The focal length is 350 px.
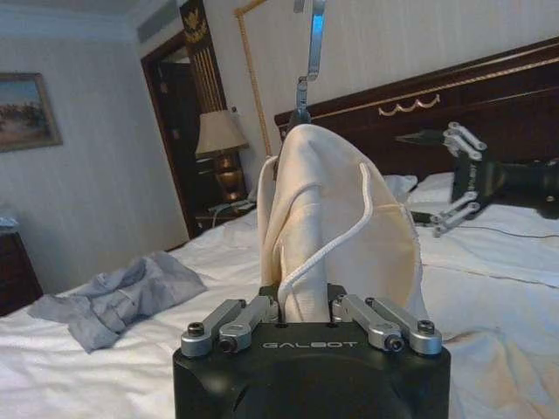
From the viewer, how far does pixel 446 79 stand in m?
1.72

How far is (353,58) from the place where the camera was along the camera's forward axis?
81.07 inches

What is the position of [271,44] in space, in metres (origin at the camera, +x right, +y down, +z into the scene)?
(-0.072, -1.198, 2.419)

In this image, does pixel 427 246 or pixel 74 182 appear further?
pixel 74 182

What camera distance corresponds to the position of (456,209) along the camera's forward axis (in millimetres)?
400

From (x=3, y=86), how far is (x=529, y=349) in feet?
11.96

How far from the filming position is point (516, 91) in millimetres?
1558

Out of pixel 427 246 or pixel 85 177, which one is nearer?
pixel 427 246

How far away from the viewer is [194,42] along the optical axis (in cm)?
287.9

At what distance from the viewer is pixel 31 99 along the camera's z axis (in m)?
2.87

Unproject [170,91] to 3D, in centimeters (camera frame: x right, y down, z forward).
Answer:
(-116.0, -129.4, 359.4)

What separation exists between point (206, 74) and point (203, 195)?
1339 millimetres

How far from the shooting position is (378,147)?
2.08m

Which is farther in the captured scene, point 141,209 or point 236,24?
point 141,209

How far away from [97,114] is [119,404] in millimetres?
3249

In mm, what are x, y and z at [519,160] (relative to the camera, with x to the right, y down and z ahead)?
(1136, -260, 1633)

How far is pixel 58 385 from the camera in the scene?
76.3 centimetres

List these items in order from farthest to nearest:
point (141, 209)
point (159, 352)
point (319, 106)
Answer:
1. point (141, 209)
2. point (319, 106)
3. point (159, 352)

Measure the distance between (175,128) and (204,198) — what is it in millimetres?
804

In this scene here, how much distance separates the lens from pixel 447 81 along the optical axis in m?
1.72

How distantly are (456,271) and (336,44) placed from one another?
1720 millimetres

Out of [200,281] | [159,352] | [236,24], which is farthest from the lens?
[236,24]

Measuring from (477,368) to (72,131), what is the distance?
3524mm
